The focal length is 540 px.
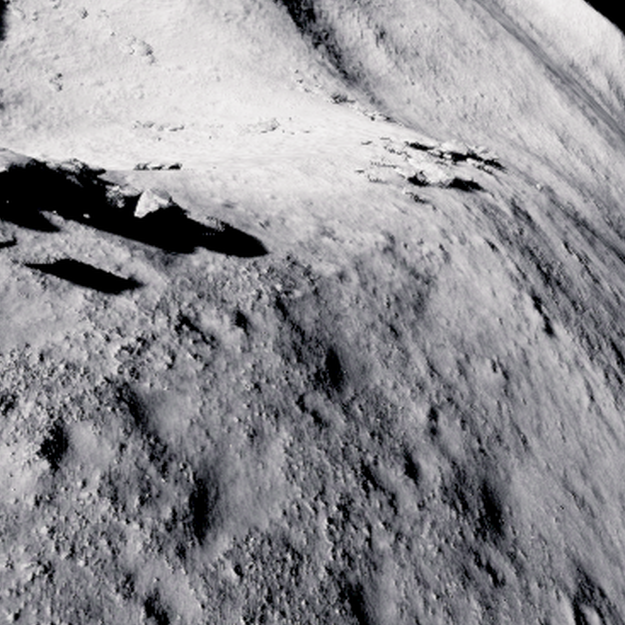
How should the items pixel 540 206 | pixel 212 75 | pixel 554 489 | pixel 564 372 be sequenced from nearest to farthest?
1. pixel 554 489
2. pixel 564 372
3. pixel 540 206
4. pixel 212 75

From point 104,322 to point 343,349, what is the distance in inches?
180

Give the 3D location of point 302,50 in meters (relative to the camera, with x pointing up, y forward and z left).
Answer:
(30.37, 65.71, 0.81)

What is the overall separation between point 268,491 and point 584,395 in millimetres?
12018

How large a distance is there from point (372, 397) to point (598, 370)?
1128cm

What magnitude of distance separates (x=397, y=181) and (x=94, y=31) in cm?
4440

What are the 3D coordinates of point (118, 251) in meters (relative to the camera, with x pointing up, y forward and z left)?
(1.13, 10.80, 3.60)

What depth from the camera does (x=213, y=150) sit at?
116 feet

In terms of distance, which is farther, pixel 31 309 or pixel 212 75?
pixel 212 75

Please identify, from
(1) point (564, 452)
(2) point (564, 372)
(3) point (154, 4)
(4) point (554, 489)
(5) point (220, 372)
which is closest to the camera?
(5) point (220, 372)

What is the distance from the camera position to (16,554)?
5885 millimetres

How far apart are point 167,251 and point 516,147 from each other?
255ft

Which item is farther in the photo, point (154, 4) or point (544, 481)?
point (154, 4)

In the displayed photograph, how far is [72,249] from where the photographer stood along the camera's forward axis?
34.0ft

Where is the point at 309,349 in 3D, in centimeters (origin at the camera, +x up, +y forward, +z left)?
(-75, 1068, 2)

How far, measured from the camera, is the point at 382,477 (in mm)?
9243

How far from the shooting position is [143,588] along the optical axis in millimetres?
6222

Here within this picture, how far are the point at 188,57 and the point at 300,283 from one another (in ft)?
169

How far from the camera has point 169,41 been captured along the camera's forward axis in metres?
57.3

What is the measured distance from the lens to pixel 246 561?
702 centimetres

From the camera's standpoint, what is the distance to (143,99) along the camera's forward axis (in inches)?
1923

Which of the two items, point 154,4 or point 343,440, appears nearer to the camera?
point 343,440

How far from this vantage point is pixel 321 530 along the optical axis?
790 cm
